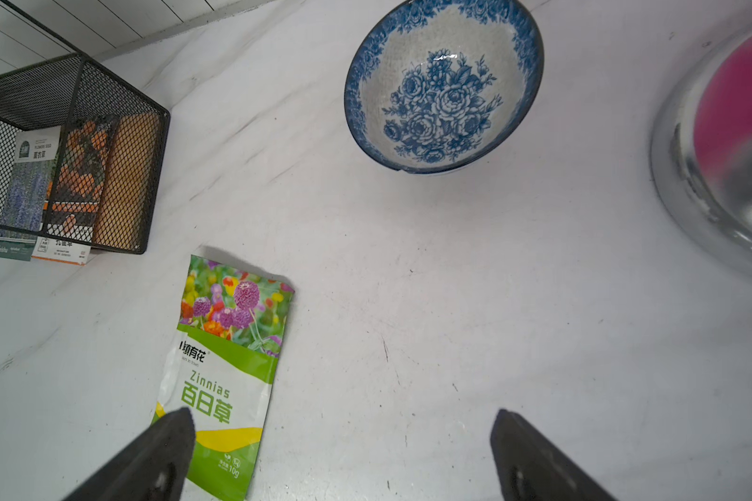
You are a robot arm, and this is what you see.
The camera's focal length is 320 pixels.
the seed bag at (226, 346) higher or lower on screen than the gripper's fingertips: higher
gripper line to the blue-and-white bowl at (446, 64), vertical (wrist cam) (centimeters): up: 9.7
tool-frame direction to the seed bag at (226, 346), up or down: down
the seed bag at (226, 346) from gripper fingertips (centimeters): 22.3
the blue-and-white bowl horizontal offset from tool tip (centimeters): right: 7.4
